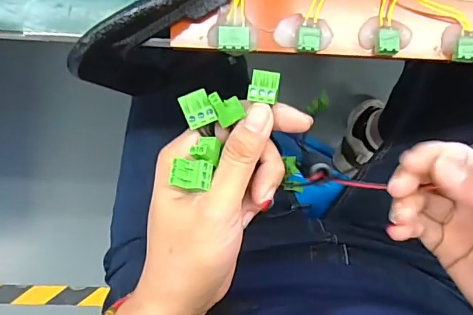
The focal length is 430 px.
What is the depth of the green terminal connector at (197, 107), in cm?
23.2
